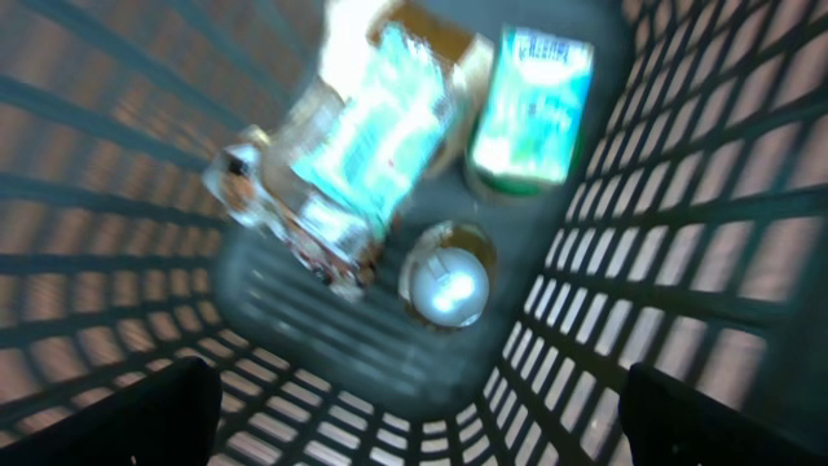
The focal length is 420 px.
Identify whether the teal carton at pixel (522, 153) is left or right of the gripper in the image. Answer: right
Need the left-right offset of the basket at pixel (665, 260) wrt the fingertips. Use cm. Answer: 10.3 cm to the right
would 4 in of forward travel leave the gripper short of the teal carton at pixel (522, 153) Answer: yes
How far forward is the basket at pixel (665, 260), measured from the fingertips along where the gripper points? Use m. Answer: 0.078 m
